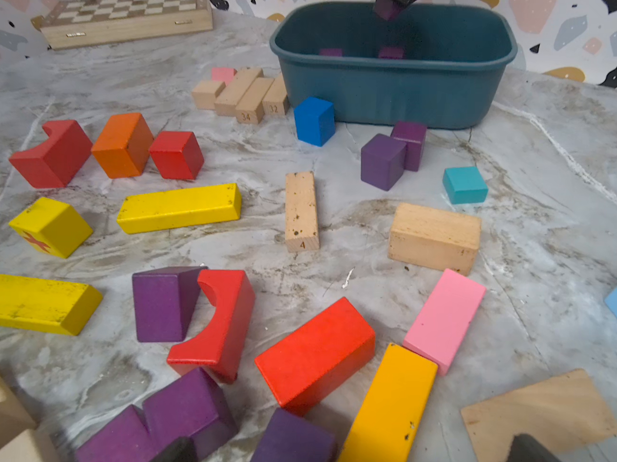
toward the purple cube at <292, 459>, the camera-relative depth direction for the storage bin at <435, 87>: closer
Horizontal move in the image needed to bring the purple cube at <292, 459> to the storage bin at <435, 87>: right.
the on-screen vertical direction for getting the storage bin at <435, 87> to the purple cube at <292, 459> is down
